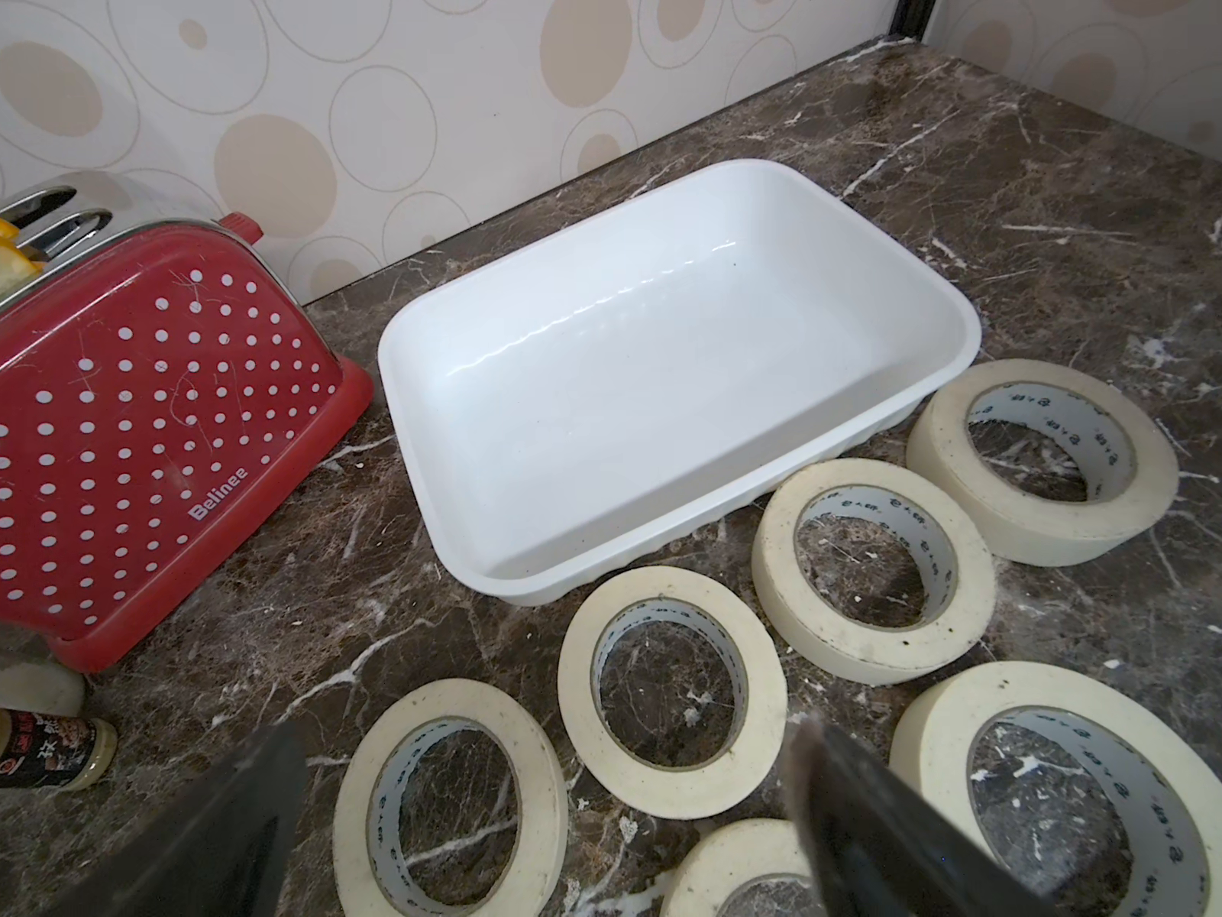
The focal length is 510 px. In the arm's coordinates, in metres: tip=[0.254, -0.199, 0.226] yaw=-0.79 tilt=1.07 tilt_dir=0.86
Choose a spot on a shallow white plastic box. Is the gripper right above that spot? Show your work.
Shallow white plastic box: pixel (621, 380)
Going straight down, the gripper lands at: (610, 797)
Offset right in the picture ≈ 0.027 m
Offset up in the picture ≈ 0.267 m
Picture right, in the arm's axes = (cos(yaw), sin(yaw)) = (cos(-0.79), sin(-0.79)) = (0.704, -0.710)
Picture up, in the arm's axes = (-sin(yaw), cos(yaw)) = (0.710, 0.704)
Move = offset right × picture right + offset up × picture up = 0.027 × (0.704, -0.710) + 0.267 × (0.710, 0.704) = (0.209, 0.169) m
Target = tip + move = (0.254, -0.199) + (0.209, 0.169) = (0.463, -0.030) m
Distance to move = √(0.209² + 0.169²) = 0.269 m
Lined up (within 0.02 m)? 0.269 ≥ 0.02, so no
